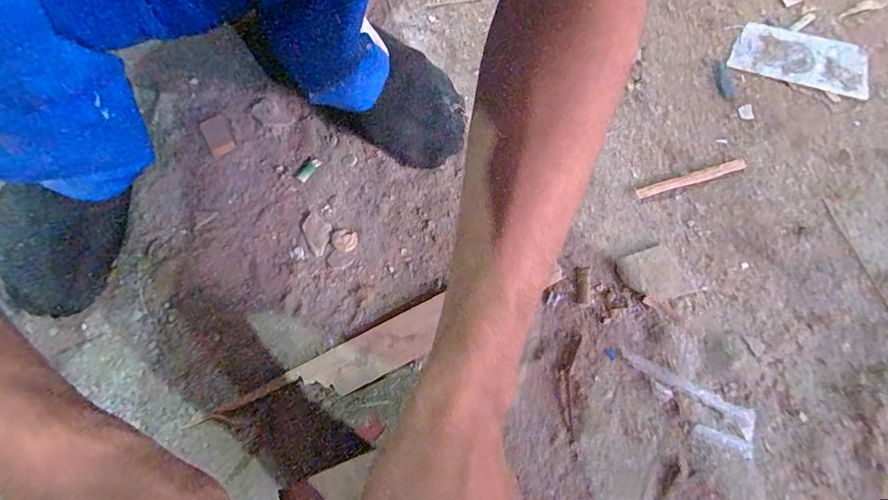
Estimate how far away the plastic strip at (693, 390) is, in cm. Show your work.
Edge pixels: (621, 353), (756, 418)
True size ≈ 11.9 cm
Apparent size = √((756 - 621)² + (418 - 353)²) = 150 px
Focal length ≈ 460 px
Distance = focal length · true size / apparent size = 460 · 11.9 / 150 = 36.5 cm
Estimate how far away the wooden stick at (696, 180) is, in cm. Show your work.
Edge pixels: (636, 196), (746, 162)
True size ≈ 10.8 cm
Apparent size = √((746 - 636)² + (196 - 162)²) = 115 px
Distance = focal length · true size / apparent size = 460 · 10.8 / 115 = 43.2 cm
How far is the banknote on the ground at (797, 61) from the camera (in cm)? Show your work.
Edge pixels: (733, 43), (868, 76)
True size ≈ 14.7 cm
Apparent size = √((868 - 733)² + (76 - 43)²) = 139 px
Distance = focal length · true size / apparent size = 460 · 14.7 / 139 = 48.6 cm
